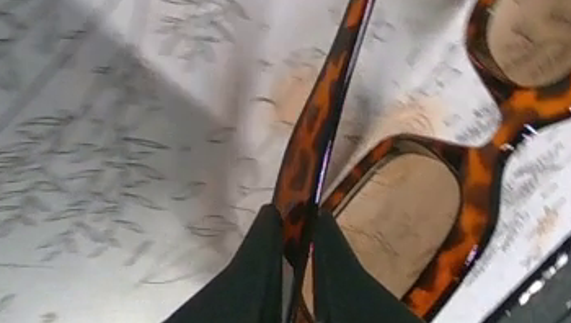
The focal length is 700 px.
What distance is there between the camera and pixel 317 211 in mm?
139

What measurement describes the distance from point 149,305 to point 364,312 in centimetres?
9.9

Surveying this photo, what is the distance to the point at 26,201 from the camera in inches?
5.63

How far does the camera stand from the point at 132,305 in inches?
6.86

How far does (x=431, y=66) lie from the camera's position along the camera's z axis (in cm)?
18.0

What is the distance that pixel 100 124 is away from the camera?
0.464ft

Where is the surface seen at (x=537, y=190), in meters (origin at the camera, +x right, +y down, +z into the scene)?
(0.088, 0.010, 0.242)

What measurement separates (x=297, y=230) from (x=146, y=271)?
5.5 centimetres

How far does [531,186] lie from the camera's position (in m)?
0.24

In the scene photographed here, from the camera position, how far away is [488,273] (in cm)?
25.5

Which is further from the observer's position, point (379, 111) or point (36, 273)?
point (379, 111)

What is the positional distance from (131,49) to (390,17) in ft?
0.21

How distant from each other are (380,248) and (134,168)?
0.09 metres

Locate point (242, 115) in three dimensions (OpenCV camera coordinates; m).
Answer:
(-0.010, -0.011, 0.158)

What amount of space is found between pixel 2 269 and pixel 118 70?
5.0 cm

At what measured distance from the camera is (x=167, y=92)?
0.14m

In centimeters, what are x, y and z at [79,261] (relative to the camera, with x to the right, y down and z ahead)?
(-4.6, 2.2, 15.8)

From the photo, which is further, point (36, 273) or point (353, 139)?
point (353, 139)

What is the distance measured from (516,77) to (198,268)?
104 mm

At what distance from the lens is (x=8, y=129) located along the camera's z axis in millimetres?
132

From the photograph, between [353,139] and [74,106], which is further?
[353,139]
